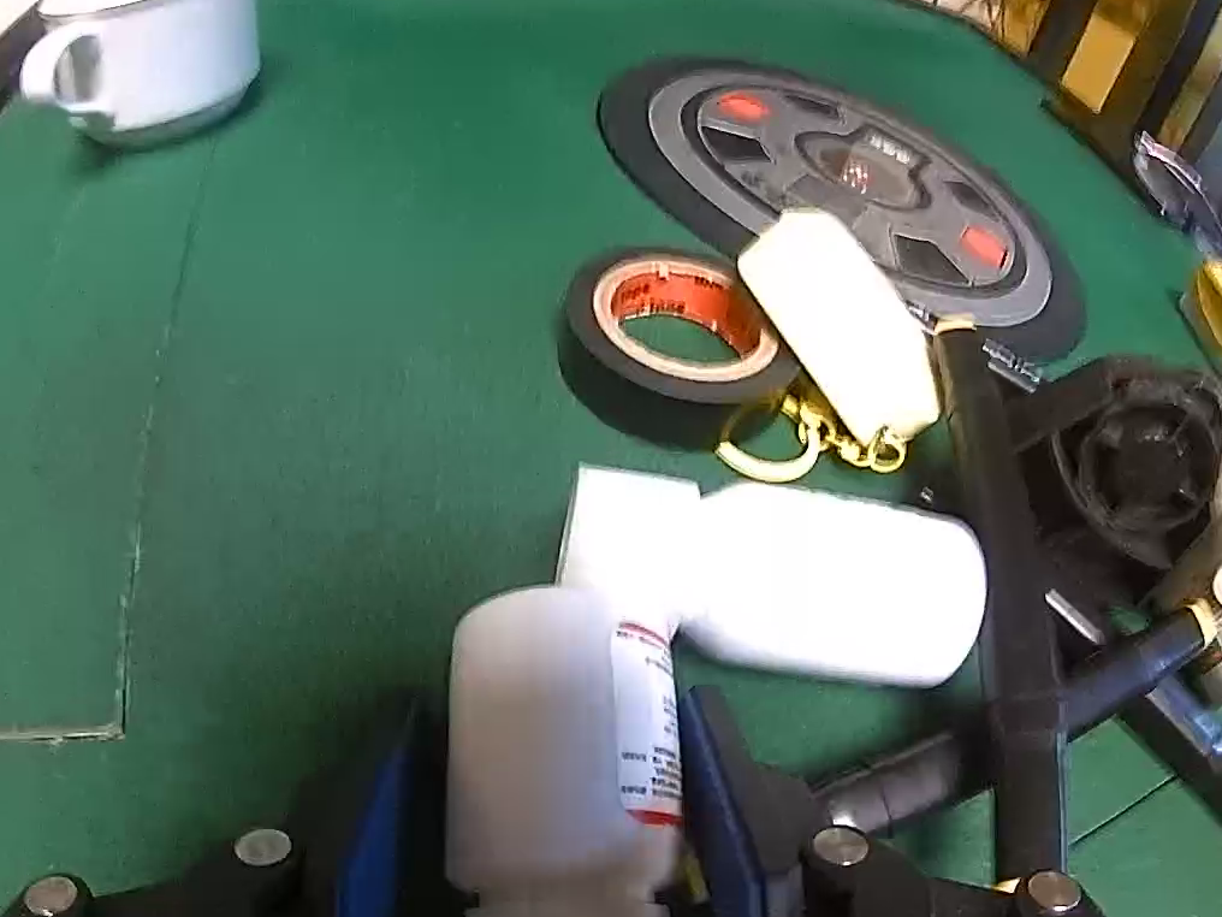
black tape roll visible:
YES
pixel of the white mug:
(155, 42)
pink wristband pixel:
Not in this picture
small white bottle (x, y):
(552, 782)
